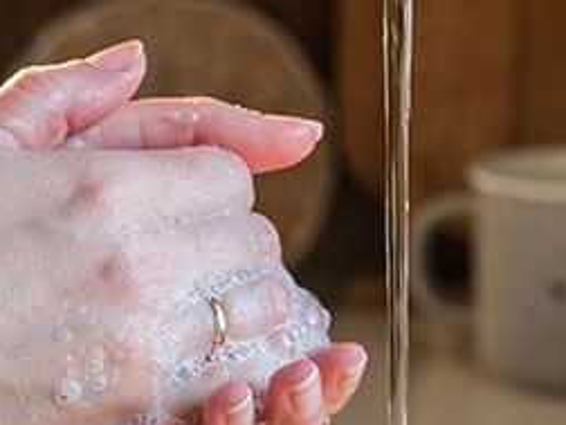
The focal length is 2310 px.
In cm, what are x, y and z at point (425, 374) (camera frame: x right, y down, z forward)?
(7, 8, 119)

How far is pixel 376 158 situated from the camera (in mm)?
1275

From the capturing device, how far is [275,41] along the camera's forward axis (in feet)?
4.14

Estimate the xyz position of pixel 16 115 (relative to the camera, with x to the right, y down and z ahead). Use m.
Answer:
(-0.08, -0.03, 0.67)

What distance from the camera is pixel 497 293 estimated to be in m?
1.16

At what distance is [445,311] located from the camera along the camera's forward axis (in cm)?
121

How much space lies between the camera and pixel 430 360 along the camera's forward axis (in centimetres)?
121

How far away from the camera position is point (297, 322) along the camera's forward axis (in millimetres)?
710

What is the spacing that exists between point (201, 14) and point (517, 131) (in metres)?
0.19

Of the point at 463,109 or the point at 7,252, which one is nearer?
the point at 7,252

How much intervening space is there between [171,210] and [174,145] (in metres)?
0.09

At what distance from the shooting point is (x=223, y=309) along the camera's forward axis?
0.66 meters

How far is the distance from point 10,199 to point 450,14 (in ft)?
2.20

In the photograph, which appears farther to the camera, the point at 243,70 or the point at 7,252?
the point at 243,70

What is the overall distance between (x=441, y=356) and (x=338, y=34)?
0.62ft

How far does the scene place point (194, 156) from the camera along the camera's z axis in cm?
67

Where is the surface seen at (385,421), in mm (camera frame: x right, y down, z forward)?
(50, 103, 1143)

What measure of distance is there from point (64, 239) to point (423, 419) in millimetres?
557

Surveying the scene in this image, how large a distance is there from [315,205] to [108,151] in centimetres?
64

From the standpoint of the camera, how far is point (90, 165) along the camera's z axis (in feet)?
2.05

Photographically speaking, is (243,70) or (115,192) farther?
(243,70)
